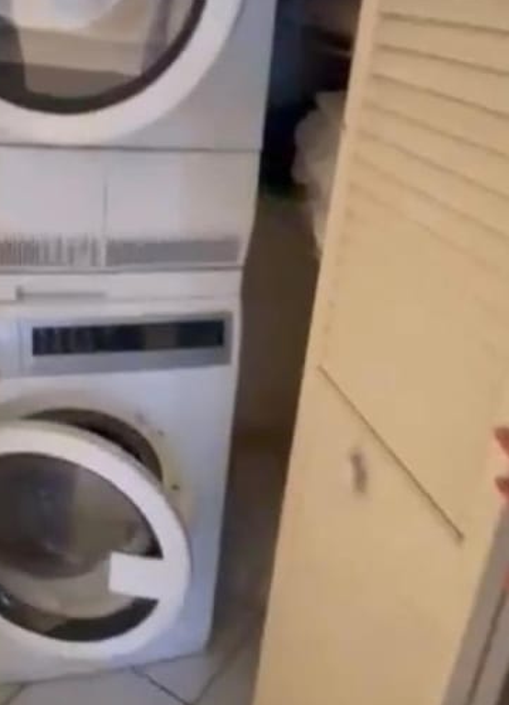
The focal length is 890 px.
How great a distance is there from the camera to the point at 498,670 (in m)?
0.74

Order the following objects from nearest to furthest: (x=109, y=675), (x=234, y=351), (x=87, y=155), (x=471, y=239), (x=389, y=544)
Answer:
(x=471, y=239) < (x=389, y=544) < (x=87, y=155) < (x=234, y=351) < (x=109, y=675)

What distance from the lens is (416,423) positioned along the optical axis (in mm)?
761

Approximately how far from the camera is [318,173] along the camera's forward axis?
1200 millimetres

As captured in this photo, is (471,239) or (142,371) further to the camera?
(142,371)

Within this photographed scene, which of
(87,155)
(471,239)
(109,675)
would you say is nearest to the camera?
(471,239)

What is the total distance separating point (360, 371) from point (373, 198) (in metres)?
0.16

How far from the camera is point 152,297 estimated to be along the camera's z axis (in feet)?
3.91

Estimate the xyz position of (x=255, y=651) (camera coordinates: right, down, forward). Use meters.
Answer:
(0.00, 0.52, 1.60)

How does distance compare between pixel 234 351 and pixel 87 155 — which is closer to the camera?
pixel 87 155

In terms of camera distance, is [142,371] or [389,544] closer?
[389,544]

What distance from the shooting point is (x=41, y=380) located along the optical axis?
47.1 inches

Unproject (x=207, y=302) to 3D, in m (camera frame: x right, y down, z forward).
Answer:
(-0.06, -0.07, 1.22)

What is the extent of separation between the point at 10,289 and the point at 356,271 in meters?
0.50

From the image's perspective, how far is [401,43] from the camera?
755 millimetres

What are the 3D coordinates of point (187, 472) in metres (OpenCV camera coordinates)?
(-0.10, 0.17, 1.32)

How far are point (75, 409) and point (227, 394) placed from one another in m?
0.22

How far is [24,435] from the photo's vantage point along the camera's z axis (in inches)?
46.0

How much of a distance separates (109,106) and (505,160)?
1.78 feet

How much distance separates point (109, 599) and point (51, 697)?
227mm

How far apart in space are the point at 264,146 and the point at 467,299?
2.47ft

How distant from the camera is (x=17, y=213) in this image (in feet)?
3.55

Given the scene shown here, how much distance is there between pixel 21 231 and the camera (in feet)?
3.59
